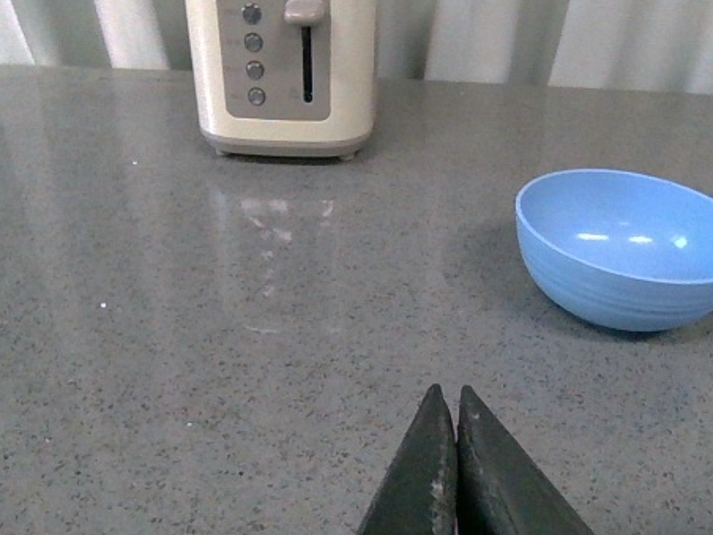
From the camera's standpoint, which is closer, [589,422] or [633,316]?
[589,422]

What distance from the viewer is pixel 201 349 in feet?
1.108

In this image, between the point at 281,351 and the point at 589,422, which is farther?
the point at 281,351

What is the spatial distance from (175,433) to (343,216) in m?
0.226

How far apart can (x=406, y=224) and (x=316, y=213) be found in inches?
2.68

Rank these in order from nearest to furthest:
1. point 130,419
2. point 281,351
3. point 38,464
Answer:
point 38,464
point 130,419
point 281,351

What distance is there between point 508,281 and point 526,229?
6.6 cm

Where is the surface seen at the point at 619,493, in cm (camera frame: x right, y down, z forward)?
(11.2, 9.6, 26.2)

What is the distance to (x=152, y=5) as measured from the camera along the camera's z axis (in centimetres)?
76.1

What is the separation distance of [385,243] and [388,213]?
4.7cm

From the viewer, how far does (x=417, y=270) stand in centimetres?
40.8

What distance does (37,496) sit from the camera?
25.9 centimetres

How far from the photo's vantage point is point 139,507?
0.836ft

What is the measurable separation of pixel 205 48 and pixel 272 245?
179mm

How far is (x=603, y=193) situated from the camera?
40.7cm

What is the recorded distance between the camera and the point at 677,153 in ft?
1.973

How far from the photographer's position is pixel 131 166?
1.781 feet

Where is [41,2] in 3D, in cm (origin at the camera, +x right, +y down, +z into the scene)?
(-38.0, -32.1, 77.6)

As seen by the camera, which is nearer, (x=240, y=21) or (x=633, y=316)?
(x=633, y=316)

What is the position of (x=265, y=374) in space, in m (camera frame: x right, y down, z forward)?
(-0.046, 0.054, 0.321)

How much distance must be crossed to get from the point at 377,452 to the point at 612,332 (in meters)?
0.163

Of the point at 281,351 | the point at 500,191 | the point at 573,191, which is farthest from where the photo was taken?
the point at 500,191

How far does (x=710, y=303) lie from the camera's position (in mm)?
315
